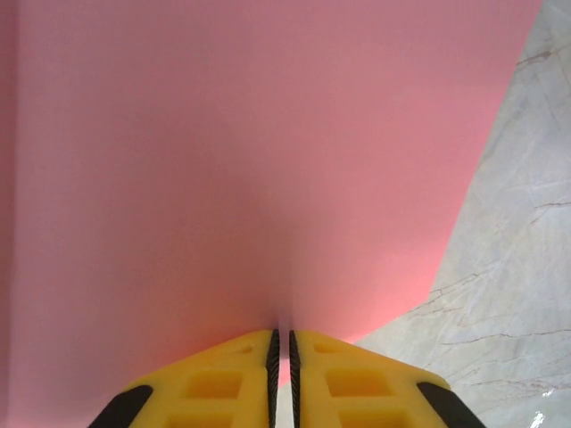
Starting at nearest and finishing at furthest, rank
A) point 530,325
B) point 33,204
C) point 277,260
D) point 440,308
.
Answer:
point 33,204 < point 277,260 < point 440,308 < point 530,325

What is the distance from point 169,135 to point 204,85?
1.1 cm

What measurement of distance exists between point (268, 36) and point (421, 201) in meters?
0.055

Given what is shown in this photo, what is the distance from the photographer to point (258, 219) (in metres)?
0.077

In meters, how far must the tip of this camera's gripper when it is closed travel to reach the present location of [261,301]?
0.016

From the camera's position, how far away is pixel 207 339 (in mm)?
85

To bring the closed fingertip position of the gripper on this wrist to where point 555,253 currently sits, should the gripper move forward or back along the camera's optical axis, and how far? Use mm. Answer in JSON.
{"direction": "forward", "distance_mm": 25}

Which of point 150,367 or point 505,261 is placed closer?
point 150,367

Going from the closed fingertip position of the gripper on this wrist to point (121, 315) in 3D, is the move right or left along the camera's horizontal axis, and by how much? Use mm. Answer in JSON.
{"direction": "left", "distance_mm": 35}

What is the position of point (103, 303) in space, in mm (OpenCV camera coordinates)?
(-37, 19, 74)

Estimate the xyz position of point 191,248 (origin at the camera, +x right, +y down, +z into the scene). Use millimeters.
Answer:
(-19, 7, 75)

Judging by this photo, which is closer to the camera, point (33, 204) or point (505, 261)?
point (33, 204)

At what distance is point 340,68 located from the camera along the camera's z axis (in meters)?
0.070

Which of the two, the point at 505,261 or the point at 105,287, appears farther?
the point at 505,261

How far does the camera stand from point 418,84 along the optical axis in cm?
7.7

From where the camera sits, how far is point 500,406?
0.149 meters

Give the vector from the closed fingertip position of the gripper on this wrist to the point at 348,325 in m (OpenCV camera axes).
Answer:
(0.018, -0.004, 0.006)

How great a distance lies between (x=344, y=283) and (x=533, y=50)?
0.073 meters

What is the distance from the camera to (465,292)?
0.110m

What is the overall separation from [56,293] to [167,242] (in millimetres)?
24

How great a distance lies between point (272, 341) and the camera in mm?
82

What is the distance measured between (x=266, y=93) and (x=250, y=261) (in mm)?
37

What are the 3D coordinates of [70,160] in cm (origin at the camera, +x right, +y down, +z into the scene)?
(-3.7, -1.0, 6.1)

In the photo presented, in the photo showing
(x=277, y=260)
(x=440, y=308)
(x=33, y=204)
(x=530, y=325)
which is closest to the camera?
(x=33, y=204)

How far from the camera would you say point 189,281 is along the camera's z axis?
0.256 feet

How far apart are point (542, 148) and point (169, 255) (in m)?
0.103

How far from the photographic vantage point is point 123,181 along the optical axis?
0.065 m
